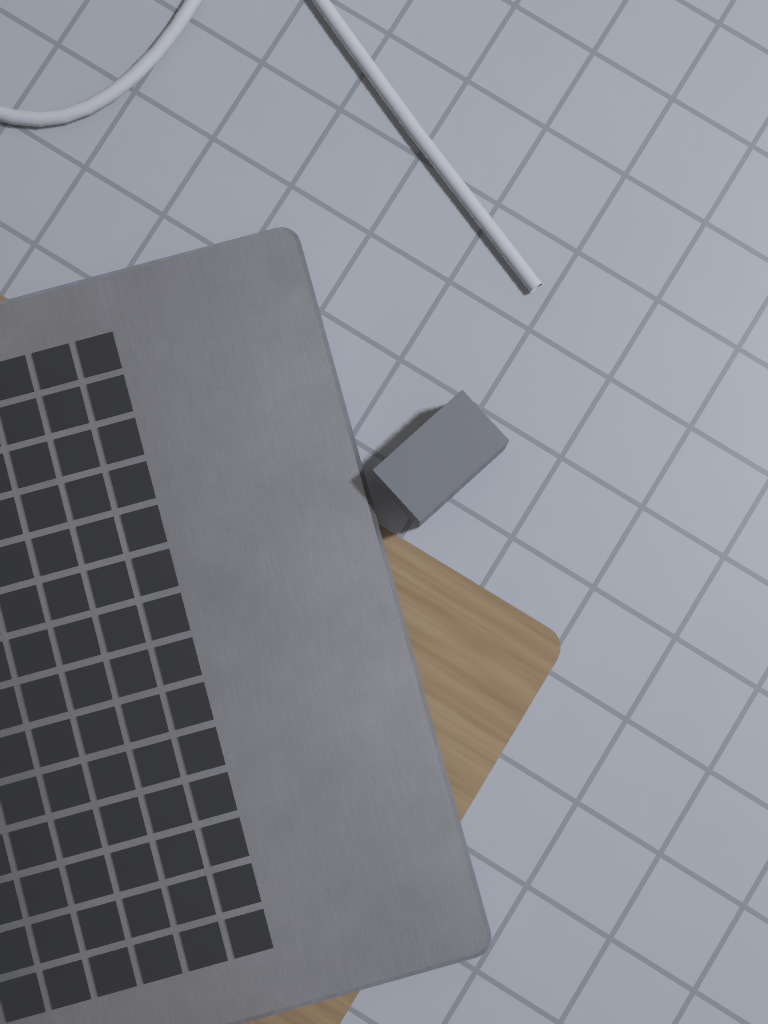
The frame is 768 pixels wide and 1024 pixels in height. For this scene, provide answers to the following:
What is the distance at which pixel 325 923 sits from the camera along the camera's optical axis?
0.657 metres

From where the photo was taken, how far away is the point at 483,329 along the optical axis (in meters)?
0.696

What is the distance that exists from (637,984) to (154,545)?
0.269 metres

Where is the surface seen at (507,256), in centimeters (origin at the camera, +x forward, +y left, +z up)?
(69.3, -5.3, 10.9)

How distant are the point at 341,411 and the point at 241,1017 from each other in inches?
9.86

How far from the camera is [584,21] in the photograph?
71.0cm

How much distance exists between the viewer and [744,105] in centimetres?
70.6

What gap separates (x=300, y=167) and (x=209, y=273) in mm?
64

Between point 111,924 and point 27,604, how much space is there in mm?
135

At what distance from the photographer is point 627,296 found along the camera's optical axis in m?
0.697

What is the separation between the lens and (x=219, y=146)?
70.4 cm

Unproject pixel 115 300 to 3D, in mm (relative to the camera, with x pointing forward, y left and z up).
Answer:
(684, 113, 89)

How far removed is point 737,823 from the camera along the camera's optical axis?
2.209 feet

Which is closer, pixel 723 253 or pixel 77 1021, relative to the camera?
pixel 77 1021

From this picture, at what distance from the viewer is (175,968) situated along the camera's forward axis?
65.4 cm

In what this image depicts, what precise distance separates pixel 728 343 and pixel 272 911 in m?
0.306

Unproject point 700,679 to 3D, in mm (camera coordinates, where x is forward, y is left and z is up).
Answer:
(680, -133, -70)

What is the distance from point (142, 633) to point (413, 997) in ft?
0.612

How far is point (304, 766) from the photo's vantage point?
664 millimetres
